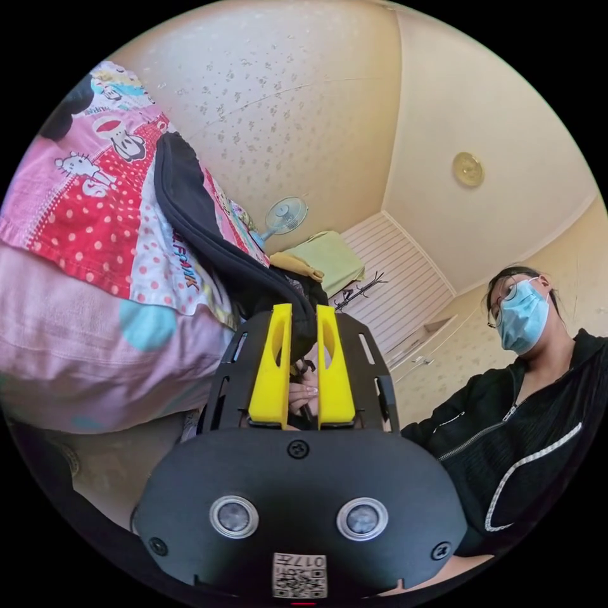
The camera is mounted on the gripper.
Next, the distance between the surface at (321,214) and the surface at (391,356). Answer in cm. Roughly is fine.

189 cm

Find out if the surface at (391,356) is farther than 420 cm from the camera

no

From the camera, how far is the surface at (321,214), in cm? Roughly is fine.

189 cm

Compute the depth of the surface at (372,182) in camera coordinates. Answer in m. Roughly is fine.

1.76 m

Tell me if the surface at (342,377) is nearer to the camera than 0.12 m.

yes

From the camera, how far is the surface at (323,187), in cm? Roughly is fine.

157 cm

